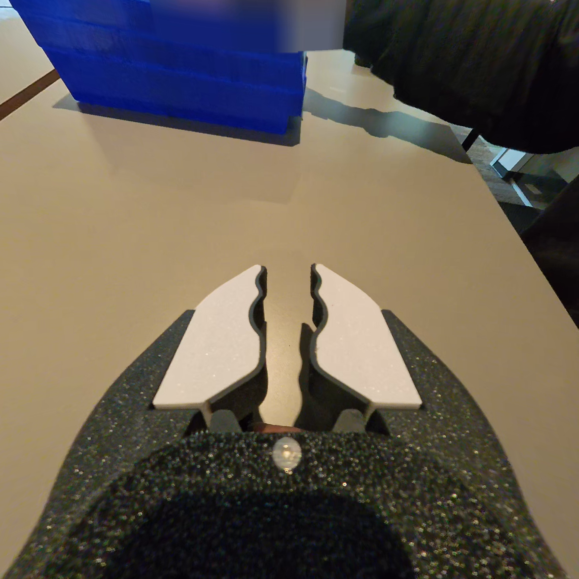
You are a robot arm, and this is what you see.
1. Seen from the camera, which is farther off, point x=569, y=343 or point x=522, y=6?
Point x=522, y=6.
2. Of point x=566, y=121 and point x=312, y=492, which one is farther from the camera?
Point x=566, y=121.
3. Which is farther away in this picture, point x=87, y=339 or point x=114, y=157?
Point x=114, y=157.
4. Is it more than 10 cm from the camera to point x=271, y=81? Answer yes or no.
Yes.
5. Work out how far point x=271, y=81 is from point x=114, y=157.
19 cm.
